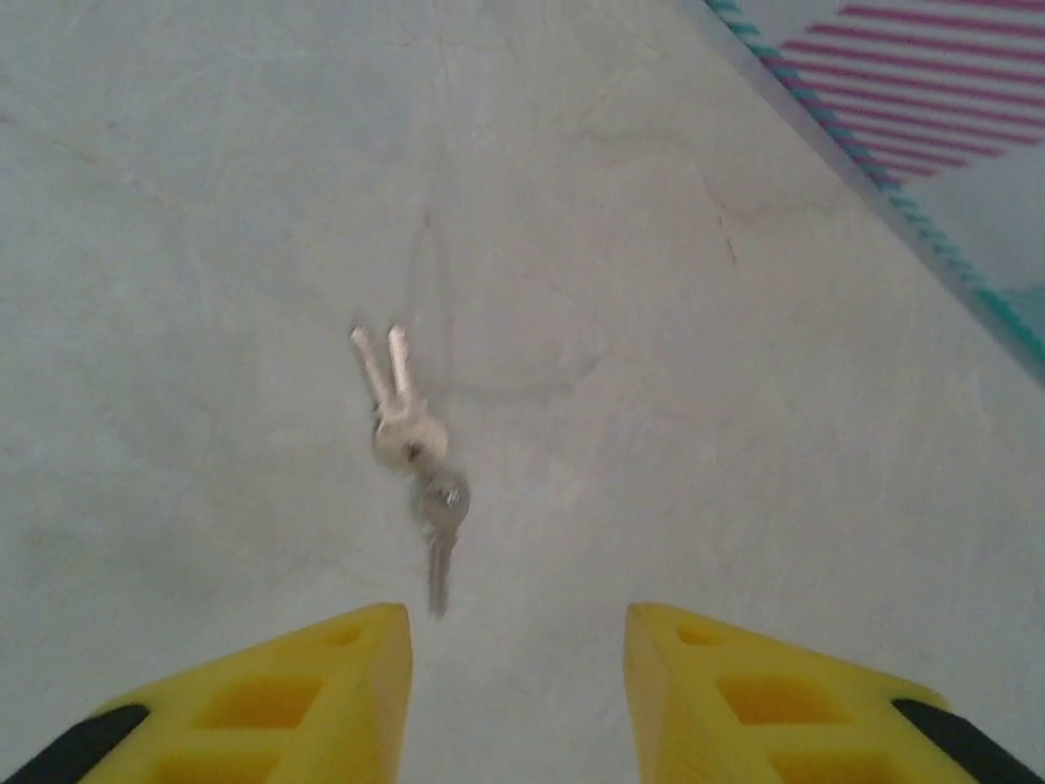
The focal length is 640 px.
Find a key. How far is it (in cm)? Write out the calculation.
Location: (444, 490)
Opposite edges: (444, 469), (444, 611)
Size in pixels = 611 − 469 = 142 px
Physical size ≈ 4.0 cm
Depth = focal length × physical size ÷ size in pixels = 640 × 4.0 ÷ 142 = 18.0 cm
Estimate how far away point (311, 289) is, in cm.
15.9
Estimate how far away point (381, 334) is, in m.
0.167
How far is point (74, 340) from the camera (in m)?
0.138
